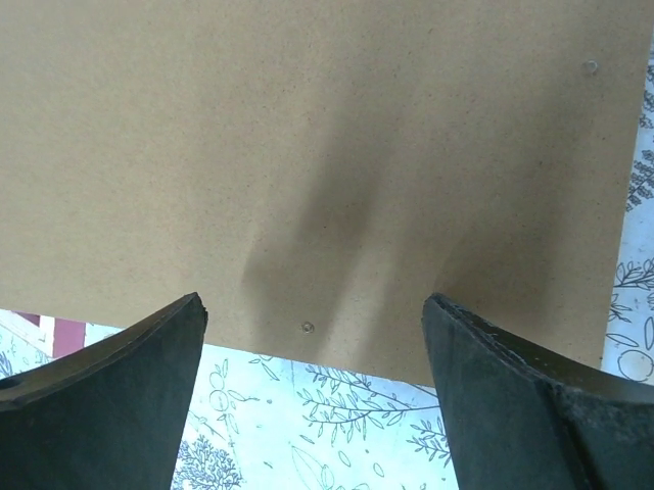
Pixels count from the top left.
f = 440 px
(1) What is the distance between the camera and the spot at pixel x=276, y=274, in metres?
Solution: 0.176 m
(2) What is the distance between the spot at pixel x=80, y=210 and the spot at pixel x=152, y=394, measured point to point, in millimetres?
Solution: 142 mm
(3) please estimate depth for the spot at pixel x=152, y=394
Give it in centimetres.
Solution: 10.1 cm
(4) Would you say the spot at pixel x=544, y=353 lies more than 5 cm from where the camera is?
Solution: yes
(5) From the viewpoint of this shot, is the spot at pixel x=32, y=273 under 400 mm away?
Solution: yes
